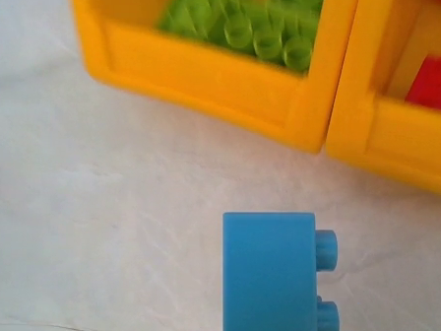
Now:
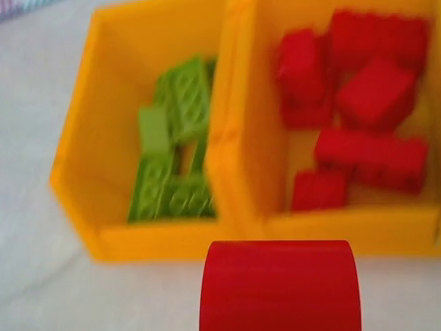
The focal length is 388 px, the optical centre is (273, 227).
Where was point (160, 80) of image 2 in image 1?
out of view
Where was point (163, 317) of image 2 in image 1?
[161, 184]
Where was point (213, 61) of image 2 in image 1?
out of view
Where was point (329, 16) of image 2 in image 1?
out of view
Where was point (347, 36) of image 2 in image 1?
out of view
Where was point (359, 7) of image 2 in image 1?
out of view
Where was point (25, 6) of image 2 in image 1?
out of view
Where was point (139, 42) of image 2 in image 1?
out of view
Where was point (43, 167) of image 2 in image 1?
out of view
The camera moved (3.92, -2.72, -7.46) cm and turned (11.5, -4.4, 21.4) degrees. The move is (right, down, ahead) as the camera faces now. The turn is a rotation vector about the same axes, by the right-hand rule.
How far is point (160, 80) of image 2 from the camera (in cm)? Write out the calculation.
Same point in image 1: out of view, so can't triangulate
Depth by eye ≈ 32.3 cm
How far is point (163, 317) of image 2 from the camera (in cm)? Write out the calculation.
Same point in image 1: (161, 184)
Lens distortion: small
Without the rotation = (161, 184) rotated by (-11.5, 4.4, -21.4) degrees = (198, 298)
Shift in x = 198 - 163 = 35 px
Pixels from centre = 198 - 273 = -75 px
Depth = (focal length * move right - pixels from centre * move ahead) / shift = (388 * 3.92 - (-75) * (-7.46)) / 35 = (1520.96 - 559.5) / 35 = 961.46 / 35 = 27.5 cm
